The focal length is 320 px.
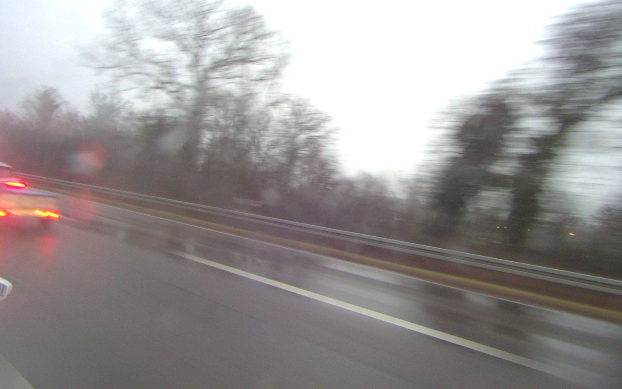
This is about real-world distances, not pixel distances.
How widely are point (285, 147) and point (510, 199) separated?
32.4m

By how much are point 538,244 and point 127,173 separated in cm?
4616

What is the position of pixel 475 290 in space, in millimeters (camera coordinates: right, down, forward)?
(4038, 2082, 7899)

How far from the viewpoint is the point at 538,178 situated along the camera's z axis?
1765 centimetres

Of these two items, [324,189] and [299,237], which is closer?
[299,237]

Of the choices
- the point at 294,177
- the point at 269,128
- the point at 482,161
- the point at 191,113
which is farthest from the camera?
the point at 294,177

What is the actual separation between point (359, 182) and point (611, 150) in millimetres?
44426

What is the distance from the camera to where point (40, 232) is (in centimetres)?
678

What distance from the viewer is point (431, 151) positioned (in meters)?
28.4

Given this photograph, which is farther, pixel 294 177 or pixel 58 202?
pixel 294 177

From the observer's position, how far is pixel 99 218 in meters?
7.52

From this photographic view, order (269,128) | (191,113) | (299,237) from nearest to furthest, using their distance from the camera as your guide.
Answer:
(299,237) → (269,128) → (191,113)

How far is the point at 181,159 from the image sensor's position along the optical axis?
3338cm

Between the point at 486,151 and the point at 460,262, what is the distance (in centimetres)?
1732

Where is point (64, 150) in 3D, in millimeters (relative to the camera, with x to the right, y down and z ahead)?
(-5463, -1106, 7047)

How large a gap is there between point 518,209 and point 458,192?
954cm

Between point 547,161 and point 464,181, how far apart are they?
288 inches

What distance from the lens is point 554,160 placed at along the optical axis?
1958 cm

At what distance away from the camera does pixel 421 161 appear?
101 feet

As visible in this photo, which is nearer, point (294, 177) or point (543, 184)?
point (543, 184)

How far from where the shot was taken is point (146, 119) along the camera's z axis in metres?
29.8

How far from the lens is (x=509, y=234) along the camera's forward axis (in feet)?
60.2

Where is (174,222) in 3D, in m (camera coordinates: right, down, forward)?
(-5.82, 0.78, 13.45)
